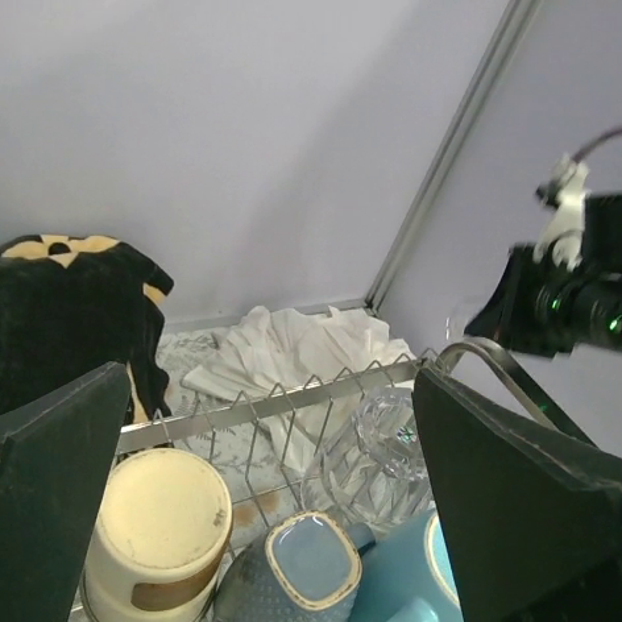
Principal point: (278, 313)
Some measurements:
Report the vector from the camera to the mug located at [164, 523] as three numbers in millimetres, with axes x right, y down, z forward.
-52, 96, 232
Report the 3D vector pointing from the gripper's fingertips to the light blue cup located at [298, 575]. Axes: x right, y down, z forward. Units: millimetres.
13, 99, 79
